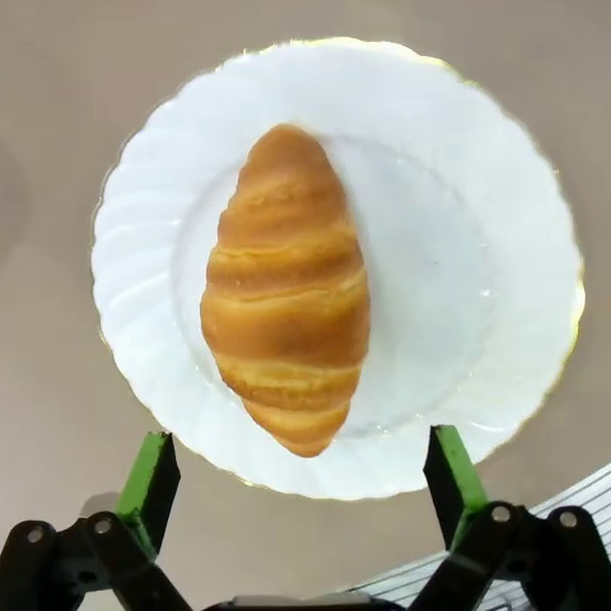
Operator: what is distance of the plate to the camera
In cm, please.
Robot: 18.0 centimeters
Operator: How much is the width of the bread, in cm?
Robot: 6.3 centimeters
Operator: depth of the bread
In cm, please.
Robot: 15.9 centimeters
